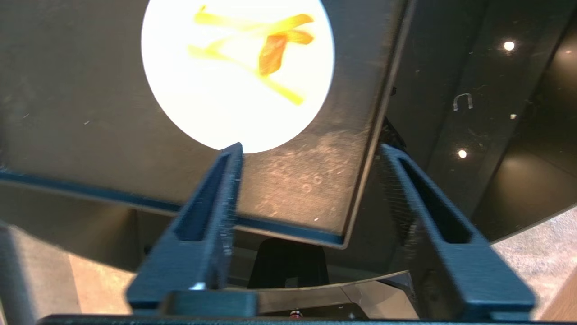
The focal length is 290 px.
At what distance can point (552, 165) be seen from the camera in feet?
0.744

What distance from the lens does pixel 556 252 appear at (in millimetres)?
734

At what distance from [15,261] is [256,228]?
119.9 centimetres

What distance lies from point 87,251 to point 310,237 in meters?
0.258

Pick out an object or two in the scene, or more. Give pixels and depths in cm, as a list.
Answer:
- tray (315, 190): 25.3 cm

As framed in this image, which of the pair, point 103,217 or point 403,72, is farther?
point 103,217

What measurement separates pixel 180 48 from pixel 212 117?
5.1cm

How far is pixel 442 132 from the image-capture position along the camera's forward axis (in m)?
0.227

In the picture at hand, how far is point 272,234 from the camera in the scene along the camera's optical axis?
264 mm

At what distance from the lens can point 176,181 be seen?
0.267 m

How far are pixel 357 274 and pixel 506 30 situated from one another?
0.782ft

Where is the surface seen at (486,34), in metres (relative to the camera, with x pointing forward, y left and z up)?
(0.198, -0.135, 0.089)

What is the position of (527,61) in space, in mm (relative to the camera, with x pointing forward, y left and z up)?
(201, -166, 72)

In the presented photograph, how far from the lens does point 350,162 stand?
23.9 cm

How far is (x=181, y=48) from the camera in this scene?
198 mm

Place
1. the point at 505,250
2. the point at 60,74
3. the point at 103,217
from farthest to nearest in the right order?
the point at 505,250
the point at 103,217
the point at 60,74

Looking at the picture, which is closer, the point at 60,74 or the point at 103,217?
the point at 60,74

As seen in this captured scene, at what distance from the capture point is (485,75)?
0.208 m
